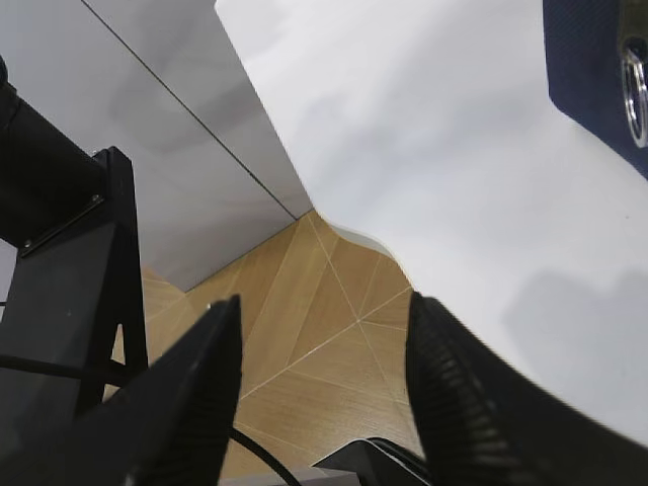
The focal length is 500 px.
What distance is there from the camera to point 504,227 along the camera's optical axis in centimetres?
23.5

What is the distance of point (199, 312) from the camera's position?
1532mm

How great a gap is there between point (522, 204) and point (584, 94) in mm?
56

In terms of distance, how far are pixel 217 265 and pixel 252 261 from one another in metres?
0.123

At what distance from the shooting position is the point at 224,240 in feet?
4.967

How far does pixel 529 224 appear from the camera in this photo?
0.755ft

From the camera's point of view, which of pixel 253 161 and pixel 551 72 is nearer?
pixel 551 72

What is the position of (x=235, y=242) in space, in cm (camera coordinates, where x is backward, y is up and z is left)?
(-153.4, -5.5, 28.1)

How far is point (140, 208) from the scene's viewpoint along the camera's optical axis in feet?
4.436

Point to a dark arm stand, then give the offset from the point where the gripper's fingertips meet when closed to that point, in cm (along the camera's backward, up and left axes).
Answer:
(61, 262), offset (-29.7, -0.6, 22.0)

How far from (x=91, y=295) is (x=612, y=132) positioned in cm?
36.9

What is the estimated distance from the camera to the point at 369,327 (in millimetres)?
1198

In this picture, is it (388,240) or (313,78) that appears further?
(313,78)

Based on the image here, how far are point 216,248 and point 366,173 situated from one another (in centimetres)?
127.9

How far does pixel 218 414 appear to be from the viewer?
98mm

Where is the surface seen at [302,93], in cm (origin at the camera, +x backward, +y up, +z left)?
(-39.6, 10.4, 1.9)

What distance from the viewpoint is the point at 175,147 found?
4.127ft

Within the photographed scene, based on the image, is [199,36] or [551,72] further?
[199,36]
